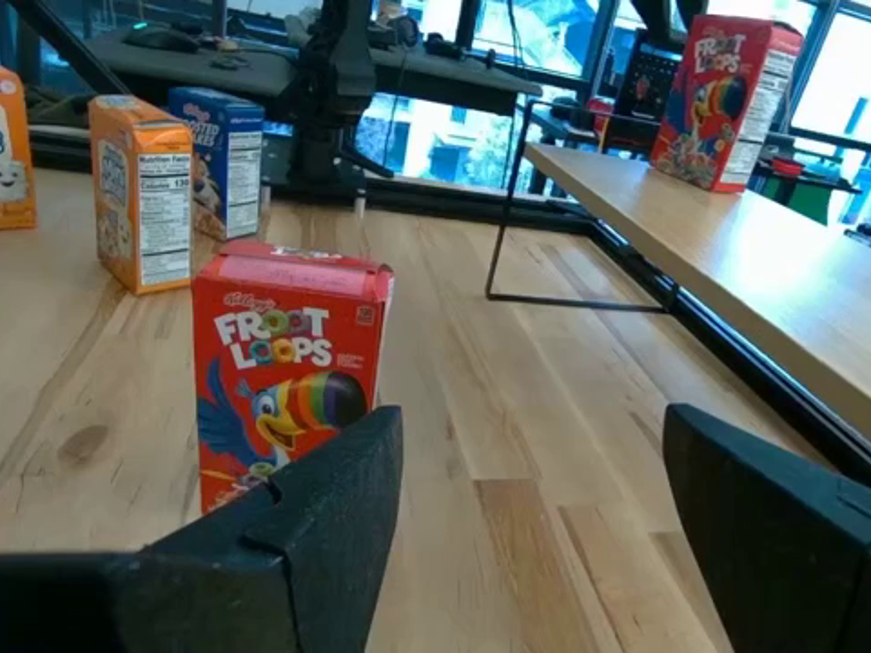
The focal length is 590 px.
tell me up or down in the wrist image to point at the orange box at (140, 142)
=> up
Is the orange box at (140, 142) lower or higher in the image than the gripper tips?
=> higher
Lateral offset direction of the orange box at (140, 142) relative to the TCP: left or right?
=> left
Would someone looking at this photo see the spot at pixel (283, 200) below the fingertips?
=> no
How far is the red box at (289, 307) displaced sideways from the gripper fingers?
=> 8.7 centimeters left
